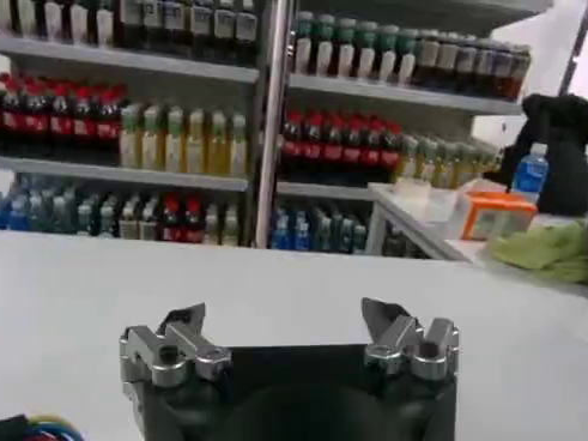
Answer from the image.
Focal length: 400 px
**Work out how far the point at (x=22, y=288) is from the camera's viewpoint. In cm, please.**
44.7 cm

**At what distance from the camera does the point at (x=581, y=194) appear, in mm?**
1187 mm

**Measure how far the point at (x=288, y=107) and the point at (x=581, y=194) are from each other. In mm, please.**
1017 mm

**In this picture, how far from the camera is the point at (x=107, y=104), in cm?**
125.3 cm

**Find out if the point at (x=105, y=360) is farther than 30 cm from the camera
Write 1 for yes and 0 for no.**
1

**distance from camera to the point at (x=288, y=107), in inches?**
61.9 in

